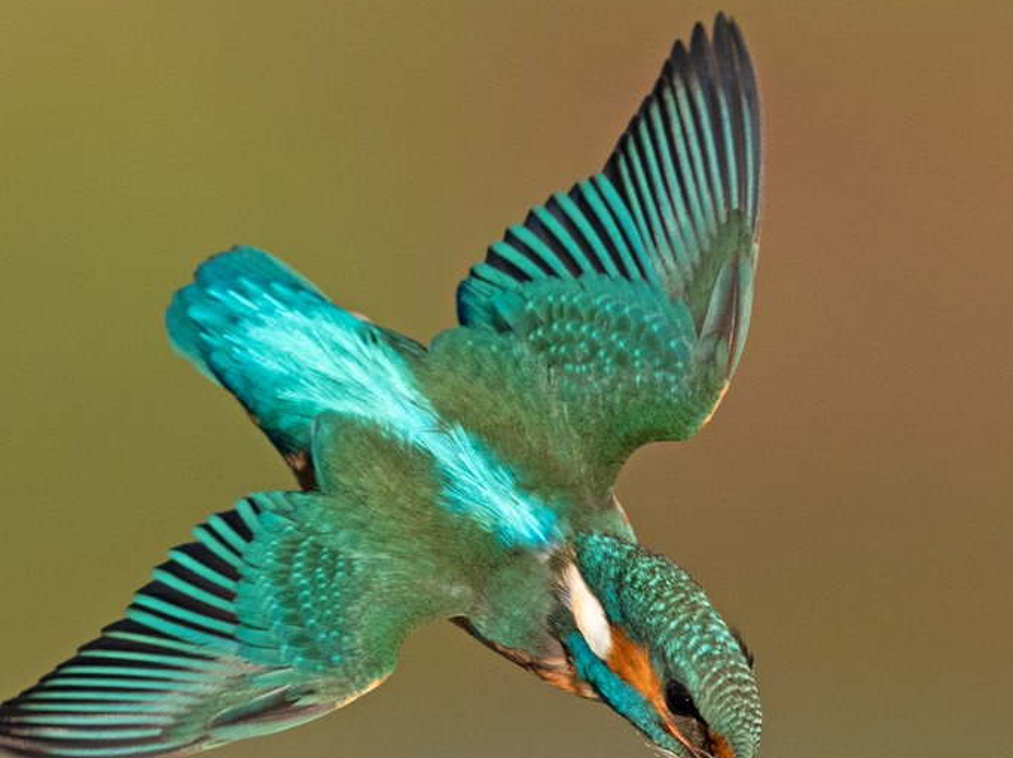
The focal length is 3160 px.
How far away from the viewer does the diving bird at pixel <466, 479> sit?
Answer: 56.7 cm
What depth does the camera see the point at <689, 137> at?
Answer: 61.9 cm
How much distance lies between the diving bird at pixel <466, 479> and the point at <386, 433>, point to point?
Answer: 1.7 cm
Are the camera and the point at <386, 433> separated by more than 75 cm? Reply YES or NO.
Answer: NO
